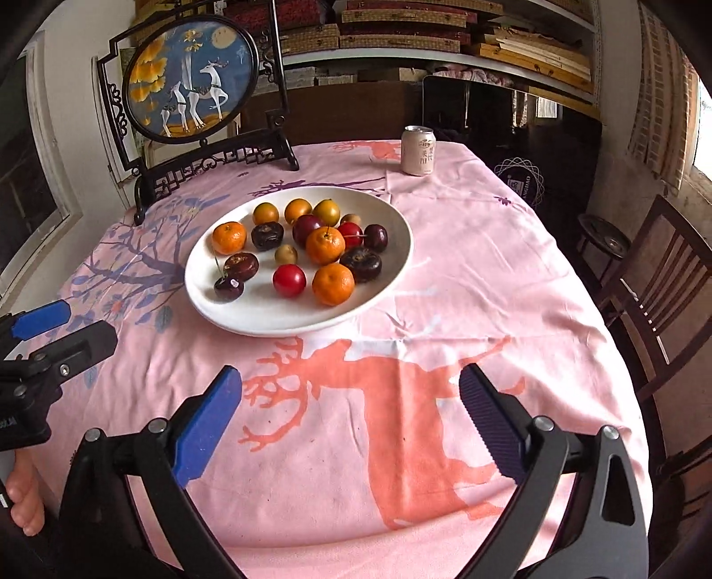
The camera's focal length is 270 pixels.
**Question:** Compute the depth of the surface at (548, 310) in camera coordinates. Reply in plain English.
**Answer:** About 23.0 cm from the camera.

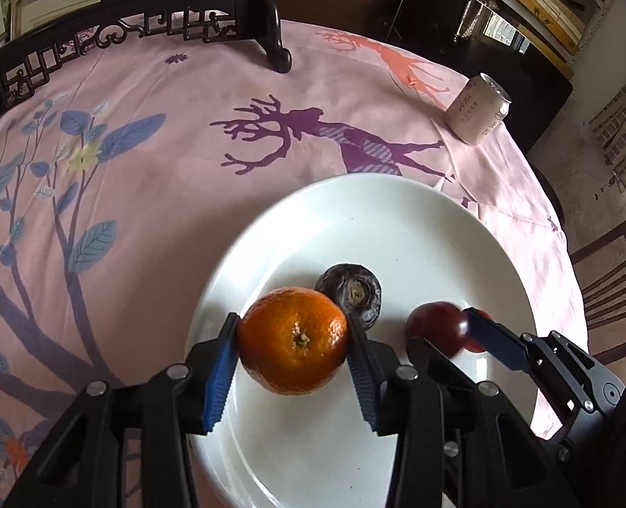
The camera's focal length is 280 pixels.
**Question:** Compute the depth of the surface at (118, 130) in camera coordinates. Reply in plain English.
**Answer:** About 17.5 cm from the camera.

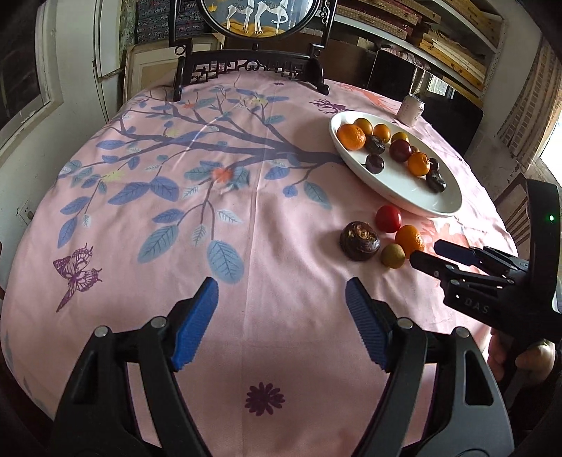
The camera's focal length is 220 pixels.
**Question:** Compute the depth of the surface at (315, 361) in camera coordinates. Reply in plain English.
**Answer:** About 13.5 cm from the camera.

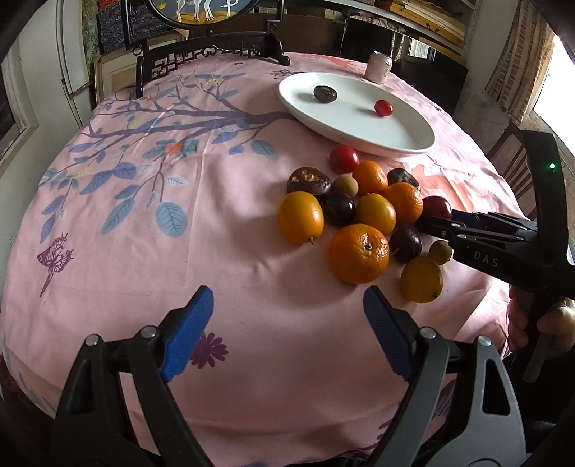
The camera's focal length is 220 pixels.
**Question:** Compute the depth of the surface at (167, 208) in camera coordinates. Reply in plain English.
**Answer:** About 17.9 cm from the camera.

